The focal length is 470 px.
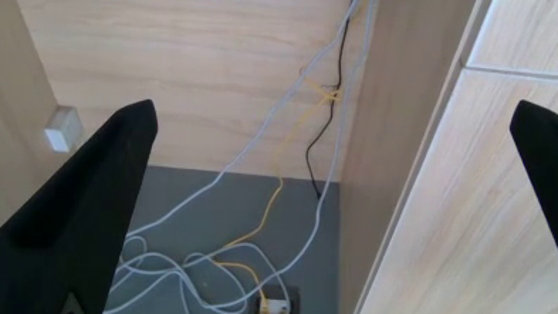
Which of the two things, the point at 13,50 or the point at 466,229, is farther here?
the point at 13,50

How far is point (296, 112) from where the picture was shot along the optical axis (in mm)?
1130

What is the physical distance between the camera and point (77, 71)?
112.2cm

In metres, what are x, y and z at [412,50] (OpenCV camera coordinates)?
(0.171, -0.135, 0.584)

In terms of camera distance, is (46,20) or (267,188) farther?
(267,188)

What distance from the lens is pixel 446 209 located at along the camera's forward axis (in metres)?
0.56

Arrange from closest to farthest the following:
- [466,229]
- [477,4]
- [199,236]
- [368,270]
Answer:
[477,4] → [466,229] → [368,270] → [199,236]

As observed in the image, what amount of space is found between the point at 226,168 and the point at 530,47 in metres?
1.01

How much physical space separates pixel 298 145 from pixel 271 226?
0.718 ft

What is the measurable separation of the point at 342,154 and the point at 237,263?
376 mm

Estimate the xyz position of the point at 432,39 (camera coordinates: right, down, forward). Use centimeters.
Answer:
(16.8, -12.8, 49.9)

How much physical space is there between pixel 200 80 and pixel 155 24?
0.16 m

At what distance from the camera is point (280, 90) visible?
1090 millimetres

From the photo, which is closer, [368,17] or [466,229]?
[466,229]

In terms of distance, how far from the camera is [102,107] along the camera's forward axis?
1204 mm

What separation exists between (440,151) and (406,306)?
0.38 meters

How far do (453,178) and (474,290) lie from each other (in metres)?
0.28

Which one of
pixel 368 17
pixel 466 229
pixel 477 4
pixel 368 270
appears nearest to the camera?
pixel 477 4

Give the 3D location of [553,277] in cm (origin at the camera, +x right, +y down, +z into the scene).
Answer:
(38.8, 17.1, 65.1)

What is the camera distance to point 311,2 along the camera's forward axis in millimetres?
910

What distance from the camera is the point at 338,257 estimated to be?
3.849 ft

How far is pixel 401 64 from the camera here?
64.3cm

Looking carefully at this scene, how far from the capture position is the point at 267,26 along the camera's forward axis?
96.5 centimetres
